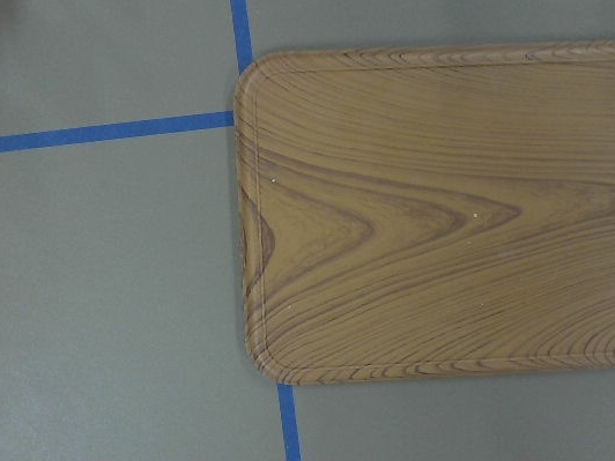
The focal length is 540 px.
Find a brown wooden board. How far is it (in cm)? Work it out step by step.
Position in the image: (453, 207)
Endpoints: (450, 49), (461, 373)
Apparent size = √((461 − 450)² + (373 − 49)²) = 324 px
True size ≈ 21.2 cm
Distance = focal length × true size / apparent size = 540 × 21.2 / 324 = 35.3 cm
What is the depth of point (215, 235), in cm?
35.1
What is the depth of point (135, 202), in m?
0.35
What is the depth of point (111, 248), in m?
0.35
